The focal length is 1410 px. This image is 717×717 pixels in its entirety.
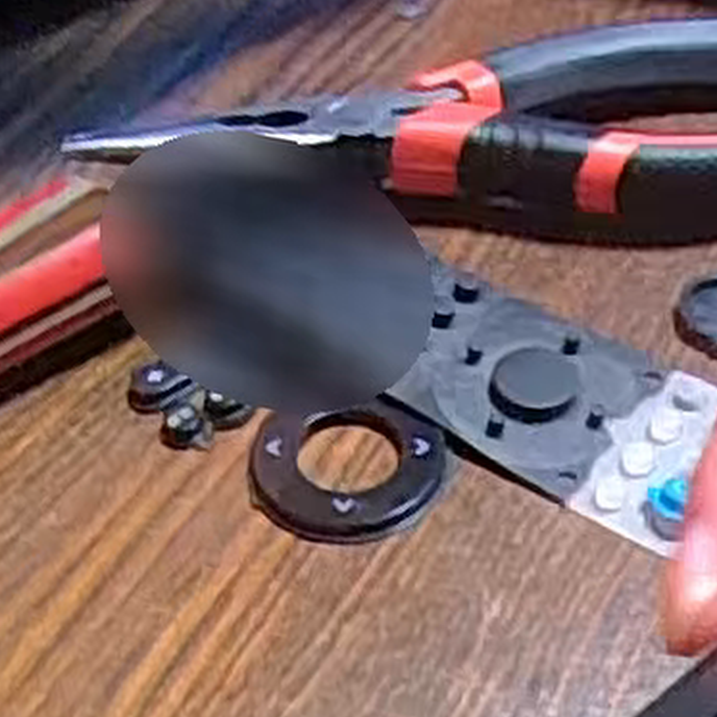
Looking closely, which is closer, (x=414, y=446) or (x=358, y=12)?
(x=414, y=446)

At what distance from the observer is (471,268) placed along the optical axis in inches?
11.01

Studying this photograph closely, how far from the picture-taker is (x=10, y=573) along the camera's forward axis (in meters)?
0.23

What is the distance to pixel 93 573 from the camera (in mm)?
232

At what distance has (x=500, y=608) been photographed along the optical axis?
0.22 m

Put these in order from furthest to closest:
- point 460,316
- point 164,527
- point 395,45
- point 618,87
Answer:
point 395,45 > point 618,87 > point 460,316 > point 164,527

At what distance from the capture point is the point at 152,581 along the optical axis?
23.1 centimetres

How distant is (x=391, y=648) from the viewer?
21.9 centimetres

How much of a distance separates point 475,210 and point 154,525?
9.4 cm

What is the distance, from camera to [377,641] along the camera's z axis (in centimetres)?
22.0

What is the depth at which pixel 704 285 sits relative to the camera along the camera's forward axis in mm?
269

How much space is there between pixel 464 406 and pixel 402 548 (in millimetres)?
31

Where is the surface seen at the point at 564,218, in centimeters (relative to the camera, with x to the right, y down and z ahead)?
(4.1, -2.8, 28.0)

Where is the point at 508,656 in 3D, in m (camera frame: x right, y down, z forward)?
(0.023, 0.046, 0.217)

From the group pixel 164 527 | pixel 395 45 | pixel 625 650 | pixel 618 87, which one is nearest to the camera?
pixel 625 650

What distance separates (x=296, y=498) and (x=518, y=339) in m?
0.05

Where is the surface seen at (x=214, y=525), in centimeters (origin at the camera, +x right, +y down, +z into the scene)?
(-2.5, 2.8, 23.8)

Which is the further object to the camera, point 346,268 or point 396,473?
point 346,268

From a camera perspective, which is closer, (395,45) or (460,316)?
(460,316)

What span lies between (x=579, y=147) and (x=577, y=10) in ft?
0.24

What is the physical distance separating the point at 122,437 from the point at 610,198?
0.10 meters

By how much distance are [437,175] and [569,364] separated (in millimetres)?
51

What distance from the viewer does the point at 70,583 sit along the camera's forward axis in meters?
0.23
